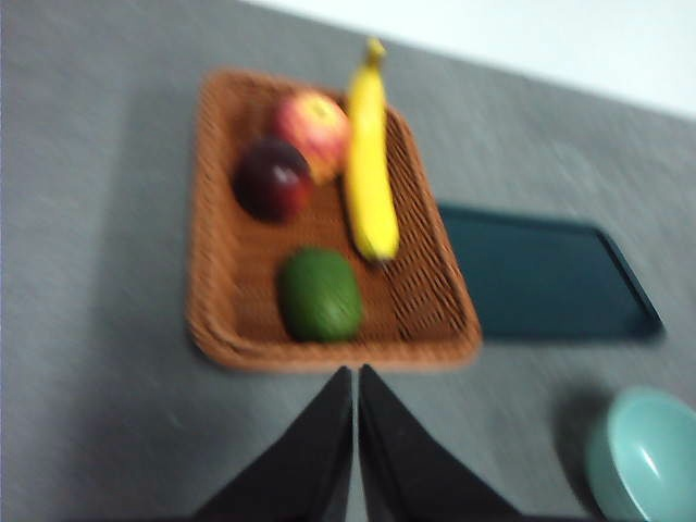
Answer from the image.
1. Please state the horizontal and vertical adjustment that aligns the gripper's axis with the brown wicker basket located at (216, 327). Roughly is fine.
Left: 79 millimeters, down: 61 millimeters.
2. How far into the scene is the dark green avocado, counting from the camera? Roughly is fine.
321 millimeters.
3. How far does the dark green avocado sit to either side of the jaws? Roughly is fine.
Left: 24 millimeters.
